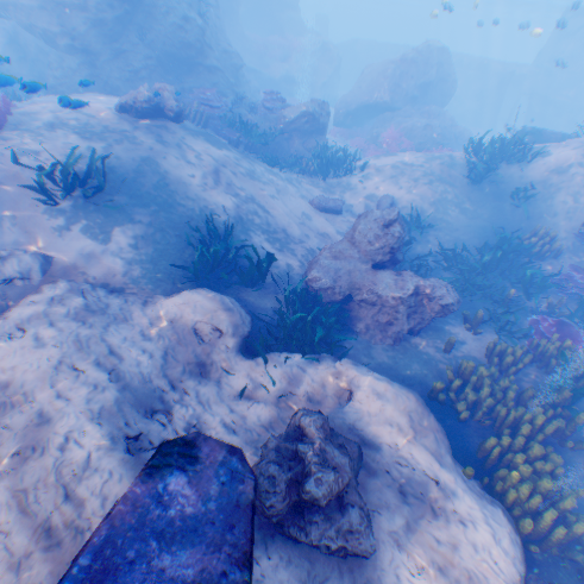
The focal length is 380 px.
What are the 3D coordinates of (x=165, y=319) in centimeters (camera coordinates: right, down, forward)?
(-225, 49, 693)

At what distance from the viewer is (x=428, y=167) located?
1431cm

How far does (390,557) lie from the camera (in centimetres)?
425

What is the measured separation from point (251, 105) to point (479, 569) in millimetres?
16477

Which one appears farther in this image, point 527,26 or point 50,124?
point 527,26

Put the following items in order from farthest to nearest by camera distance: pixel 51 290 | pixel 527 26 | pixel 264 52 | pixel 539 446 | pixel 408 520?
pixel 264 52 → pixel 527 26 → pixel 51 290 → pixel 539 446 → pixel 408 520

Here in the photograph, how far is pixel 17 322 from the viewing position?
5.97 meters

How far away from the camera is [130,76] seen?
15945mm

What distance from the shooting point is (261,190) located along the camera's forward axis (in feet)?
37.5

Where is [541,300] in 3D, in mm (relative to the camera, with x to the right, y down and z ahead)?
(7319, 238, 10868)

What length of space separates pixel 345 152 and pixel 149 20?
31.6ft

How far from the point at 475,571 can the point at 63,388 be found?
18.0ft

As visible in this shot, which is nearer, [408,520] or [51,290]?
[408,520]

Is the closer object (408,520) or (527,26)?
(408,520)

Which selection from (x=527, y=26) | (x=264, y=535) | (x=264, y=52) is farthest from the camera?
(x=264, y=52)

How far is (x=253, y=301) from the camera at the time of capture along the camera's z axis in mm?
8163

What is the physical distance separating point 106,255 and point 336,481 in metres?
6.23

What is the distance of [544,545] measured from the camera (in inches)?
200

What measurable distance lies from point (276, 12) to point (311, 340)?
114 feet

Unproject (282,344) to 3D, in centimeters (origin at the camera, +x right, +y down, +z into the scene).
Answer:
(-16, 95, 698)

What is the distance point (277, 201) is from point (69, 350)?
24.4ft

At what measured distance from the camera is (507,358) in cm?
776

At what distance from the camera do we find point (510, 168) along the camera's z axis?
14112mm
